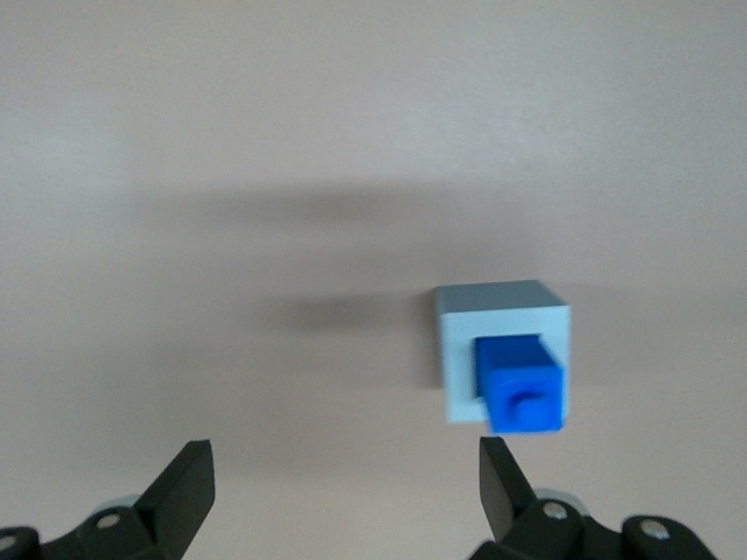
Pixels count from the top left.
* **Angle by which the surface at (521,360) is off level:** 82 degrees
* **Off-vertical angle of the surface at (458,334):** 84 degrees
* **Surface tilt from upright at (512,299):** 2 degrees
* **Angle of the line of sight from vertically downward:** 14 degrees
